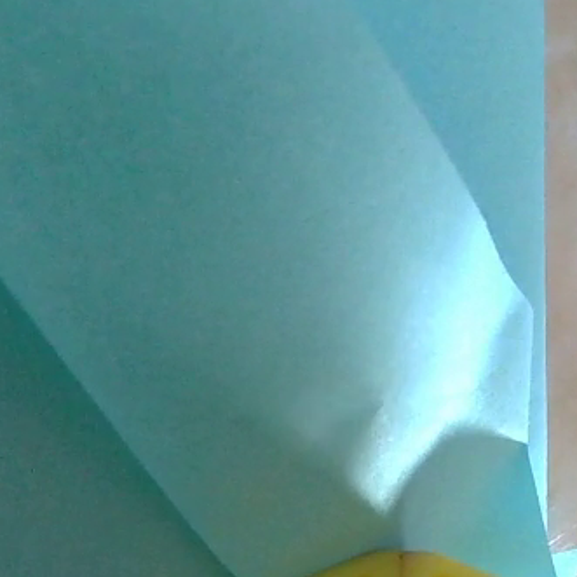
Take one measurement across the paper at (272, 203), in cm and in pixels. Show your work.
Physical span ≈ 4.4 cm
Edge pixels: (66, 362), (411, 98)
Apparent span = √((411 - 66)² + (362 - 98)²) = 434 px
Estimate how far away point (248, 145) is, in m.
0.065
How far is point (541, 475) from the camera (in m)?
0.109
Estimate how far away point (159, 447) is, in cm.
6.8
